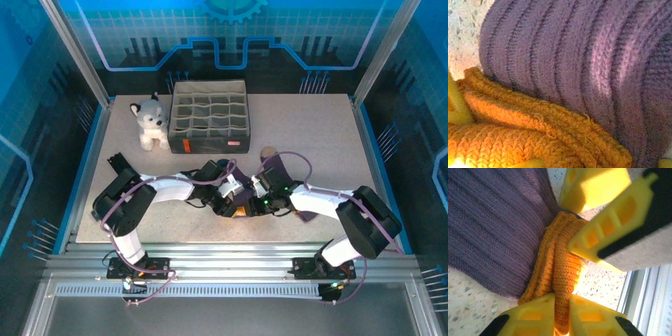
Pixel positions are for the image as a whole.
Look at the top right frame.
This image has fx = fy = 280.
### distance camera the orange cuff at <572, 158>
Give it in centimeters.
8.5 cm.

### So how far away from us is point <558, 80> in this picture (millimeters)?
94 mm.

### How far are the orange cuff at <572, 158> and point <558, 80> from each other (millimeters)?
26 mm.

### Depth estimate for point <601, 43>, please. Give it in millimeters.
84 mm.

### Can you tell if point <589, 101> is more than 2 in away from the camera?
Yes.

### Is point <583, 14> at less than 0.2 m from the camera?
Yes.

